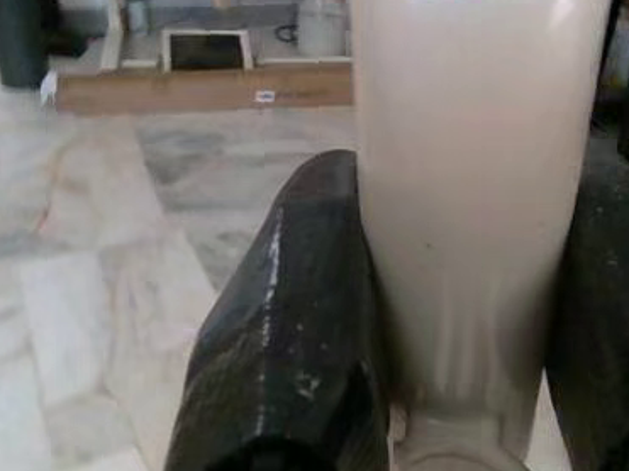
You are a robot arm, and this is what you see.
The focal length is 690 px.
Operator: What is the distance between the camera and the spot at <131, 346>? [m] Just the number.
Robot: 1.166
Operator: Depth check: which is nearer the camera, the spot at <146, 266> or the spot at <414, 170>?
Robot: spot at <414, 170>
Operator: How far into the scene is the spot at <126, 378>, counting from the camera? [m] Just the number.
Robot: 1.111
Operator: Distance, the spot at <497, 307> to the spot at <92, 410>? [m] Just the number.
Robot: 1.080
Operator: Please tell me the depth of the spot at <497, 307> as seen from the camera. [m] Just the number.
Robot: 0.069
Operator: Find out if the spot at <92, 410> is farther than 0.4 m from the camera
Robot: Yes
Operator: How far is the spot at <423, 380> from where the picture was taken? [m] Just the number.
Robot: 0.073
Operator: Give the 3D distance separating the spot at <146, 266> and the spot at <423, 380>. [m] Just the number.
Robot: 1.294
